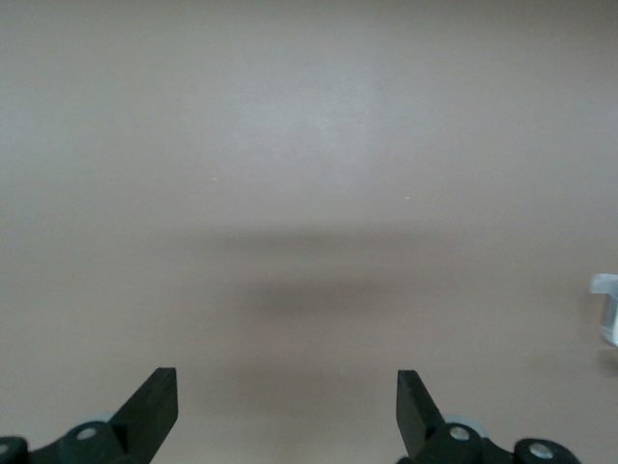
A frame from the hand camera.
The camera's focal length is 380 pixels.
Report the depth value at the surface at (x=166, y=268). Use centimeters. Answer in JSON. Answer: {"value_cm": 55.2}
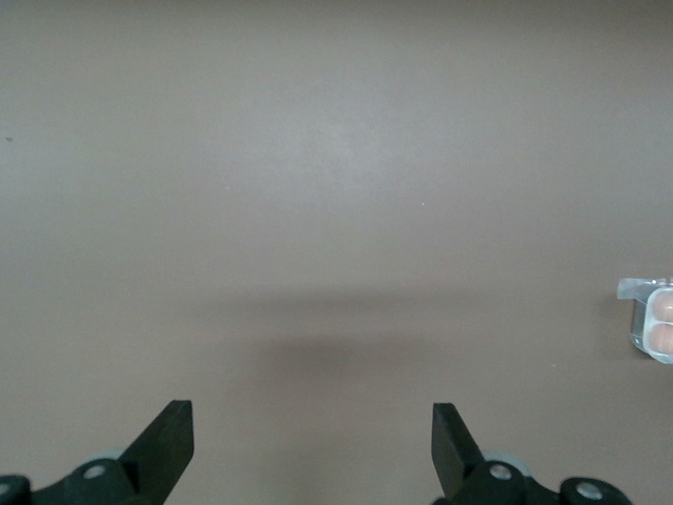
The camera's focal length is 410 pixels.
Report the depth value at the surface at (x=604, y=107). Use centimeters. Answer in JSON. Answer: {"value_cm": 54.7}
